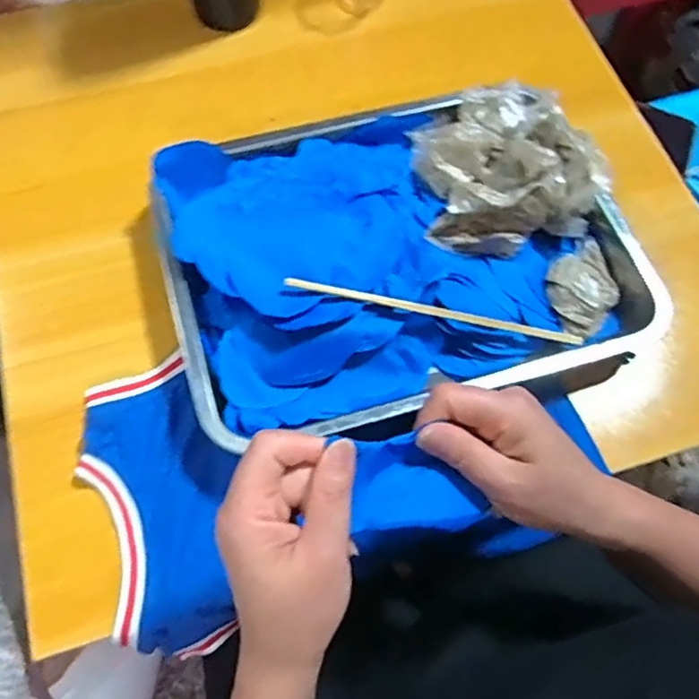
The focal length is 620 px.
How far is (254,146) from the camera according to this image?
52.1 centimetres

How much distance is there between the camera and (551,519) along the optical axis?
1.052 feet

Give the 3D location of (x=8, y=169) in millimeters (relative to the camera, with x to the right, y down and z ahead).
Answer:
(-303, -159, 550)

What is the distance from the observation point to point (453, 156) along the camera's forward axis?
0.51 metres

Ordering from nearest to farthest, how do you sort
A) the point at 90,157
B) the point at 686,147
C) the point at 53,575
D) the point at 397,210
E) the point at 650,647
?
the point at 650,647
the point at 53,575
the point at 397,210
the point at 90,157
the point at 686,147

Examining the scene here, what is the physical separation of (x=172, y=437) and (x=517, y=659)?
10.76 inches

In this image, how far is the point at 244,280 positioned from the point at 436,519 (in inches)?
8.53

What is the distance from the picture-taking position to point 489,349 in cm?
48.4

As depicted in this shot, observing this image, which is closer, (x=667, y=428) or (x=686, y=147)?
(x=667, y=428)

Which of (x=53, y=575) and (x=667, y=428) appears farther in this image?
(x=667, y=428)

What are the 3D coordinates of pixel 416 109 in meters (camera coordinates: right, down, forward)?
(0.059, -0.213, 0.550)

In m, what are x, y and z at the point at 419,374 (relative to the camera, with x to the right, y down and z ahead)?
(0.054, 0.019, 0.477)

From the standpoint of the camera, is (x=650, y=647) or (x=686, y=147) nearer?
(x=650, y=647)

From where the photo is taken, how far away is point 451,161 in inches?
20.12

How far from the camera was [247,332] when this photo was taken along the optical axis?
1.431 feet

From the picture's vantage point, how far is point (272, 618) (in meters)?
0.27

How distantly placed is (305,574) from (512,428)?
126 mm

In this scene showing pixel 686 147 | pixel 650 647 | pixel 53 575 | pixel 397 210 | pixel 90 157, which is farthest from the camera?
pixel 686 147

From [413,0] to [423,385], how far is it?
451 mm

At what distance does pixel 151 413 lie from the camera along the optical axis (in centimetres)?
46.3

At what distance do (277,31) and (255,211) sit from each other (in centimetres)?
26.0

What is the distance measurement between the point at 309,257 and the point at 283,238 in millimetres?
26

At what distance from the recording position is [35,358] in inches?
18.80
